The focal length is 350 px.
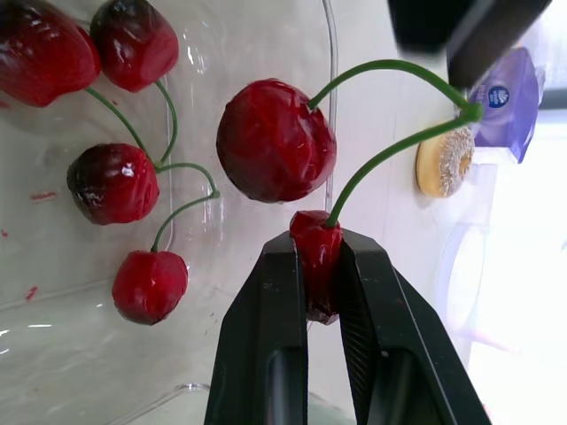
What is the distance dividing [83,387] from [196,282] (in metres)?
0.062

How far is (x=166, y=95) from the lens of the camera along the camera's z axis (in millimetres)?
151

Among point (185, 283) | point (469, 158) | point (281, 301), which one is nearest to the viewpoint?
point (281, 301)

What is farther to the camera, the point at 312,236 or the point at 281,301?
the point at 312,236

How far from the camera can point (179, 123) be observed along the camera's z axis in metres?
0.157

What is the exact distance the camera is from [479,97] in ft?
1.349

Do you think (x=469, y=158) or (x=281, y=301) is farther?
(x=469, y=158)

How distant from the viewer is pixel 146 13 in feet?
0.397

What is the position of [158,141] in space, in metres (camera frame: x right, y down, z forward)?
(-0.054, -0.031, 0.151)

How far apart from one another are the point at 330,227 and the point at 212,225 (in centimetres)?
10.2

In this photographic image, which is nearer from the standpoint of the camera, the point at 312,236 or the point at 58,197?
the point at 312,236

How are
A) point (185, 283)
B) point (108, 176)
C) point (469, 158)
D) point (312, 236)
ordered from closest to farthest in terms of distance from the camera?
point (312, 236), point (108, 176), point (185, 283), point (469, 158)

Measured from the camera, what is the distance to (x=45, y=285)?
13.0 cm

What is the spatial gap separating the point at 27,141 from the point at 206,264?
0.301 feet

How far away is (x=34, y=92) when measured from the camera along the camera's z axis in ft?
0.349

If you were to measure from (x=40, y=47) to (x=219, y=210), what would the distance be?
0.099m

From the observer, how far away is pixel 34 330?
0.417 ft

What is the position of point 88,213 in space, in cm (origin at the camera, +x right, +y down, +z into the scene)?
(-7.0, 0.0, 12.5)

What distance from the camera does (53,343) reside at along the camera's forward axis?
0.131m

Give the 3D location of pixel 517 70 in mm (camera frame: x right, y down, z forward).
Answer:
(268, -163, 399)

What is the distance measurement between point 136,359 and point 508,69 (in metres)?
0.467

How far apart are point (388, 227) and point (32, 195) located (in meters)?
0.277

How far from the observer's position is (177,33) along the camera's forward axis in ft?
0.489
